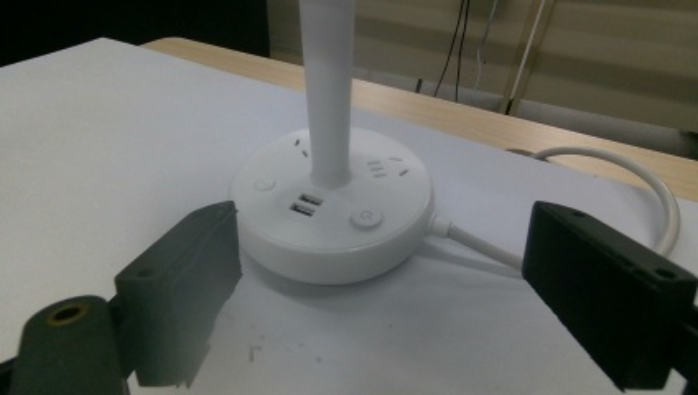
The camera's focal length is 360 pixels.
What's the range from the camera to point <155, 334>, in cm? Round it. Don't use digits.
Six centimetres
i need the depth for the round button @ <366, 219>
Report lengths in cm. Round it. Don't use digits. Answer 'not visible' if you can't see it.
Seventeen centimetres
Where along the depth axis is point <516, 15>, counting from the camera, in cm? Round it. Don't use digits.
One hundred sixteen centimetres
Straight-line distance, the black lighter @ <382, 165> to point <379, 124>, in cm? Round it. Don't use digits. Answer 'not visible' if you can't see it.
not visible
